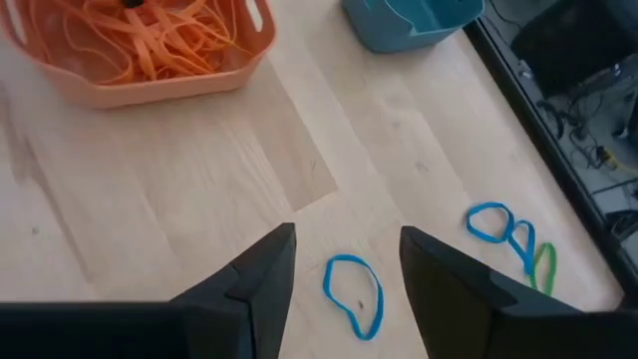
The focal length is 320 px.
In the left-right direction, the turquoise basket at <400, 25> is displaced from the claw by 2.6 inches to the right.
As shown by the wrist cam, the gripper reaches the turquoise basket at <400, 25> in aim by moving up.
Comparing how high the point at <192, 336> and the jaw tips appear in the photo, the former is lower.
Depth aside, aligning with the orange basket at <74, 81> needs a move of 5.9 inches to the left and 1.8 inches up.
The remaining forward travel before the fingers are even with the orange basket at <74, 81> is 3.7 inches.
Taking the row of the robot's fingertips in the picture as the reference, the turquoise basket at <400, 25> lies above it.
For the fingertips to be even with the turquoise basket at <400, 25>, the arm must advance 9.6 inches.
